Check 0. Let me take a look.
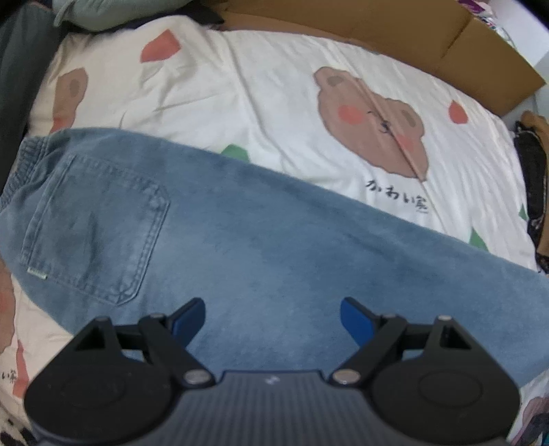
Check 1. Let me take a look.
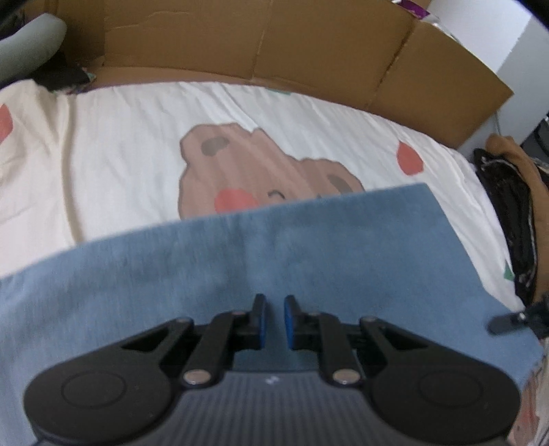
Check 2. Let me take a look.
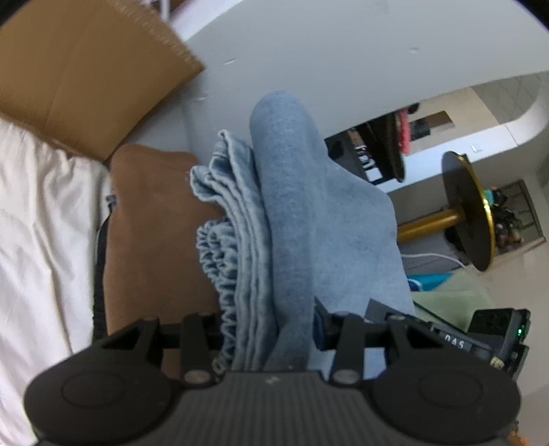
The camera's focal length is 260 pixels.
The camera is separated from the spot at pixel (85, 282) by 205 millimetres.
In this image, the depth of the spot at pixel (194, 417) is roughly 43 millimetres.
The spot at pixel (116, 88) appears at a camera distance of 176 millimetres.
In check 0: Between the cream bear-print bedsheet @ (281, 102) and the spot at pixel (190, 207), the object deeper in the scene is the cream bear-print bedsheet @ (281, 102).
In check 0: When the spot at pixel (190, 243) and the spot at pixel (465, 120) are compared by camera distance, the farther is the spot at pixel (465, 120).
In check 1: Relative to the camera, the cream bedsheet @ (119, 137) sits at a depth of 213 millimetres.
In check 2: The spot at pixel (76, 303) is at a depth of 191 millimetres.
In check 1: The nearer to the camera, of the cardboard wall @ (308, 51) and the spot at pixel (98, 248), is the spot at pixel (98, 248).
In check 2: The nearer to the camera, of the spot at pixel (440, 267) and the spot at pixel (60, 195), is the spot at pixel (60, 195).
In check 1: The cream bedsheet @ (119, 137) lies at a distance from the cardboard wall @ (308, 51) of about 293 millimetres.
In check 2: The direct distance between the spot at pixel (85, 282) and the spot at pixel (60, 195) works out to 102 millimetres.
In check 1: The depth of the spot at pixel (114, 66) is 328 millimetres.
